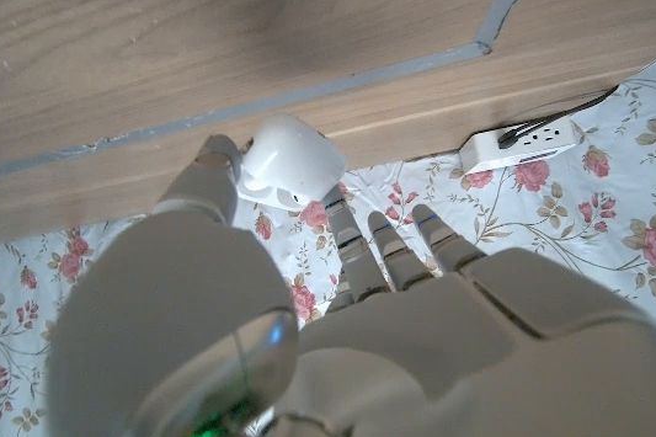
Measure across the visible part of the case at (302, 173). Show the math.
Physical size ≈ 4.5 cm
Edge pixels: (250, 148), (331, 188)
Size in pixels = √((331 − 250)² + (188 − 148)²) = 90 px
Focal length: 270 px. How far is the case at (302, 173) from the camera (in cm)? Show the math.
Depth = focal length × physical size ÷ size in pixels = 270 × 4.5 ÷ 90 = 13.5 cm
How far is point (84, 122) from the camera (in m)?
0.236
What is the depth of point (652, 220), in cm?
42.0
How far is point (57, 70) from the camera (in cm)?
17.8
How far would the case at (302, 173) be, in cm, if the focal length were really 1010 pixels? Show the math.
Depth = focal length × physical size ÷ size in pixels = 1010 × 4.5 ÷ 90 = 50.5 cm
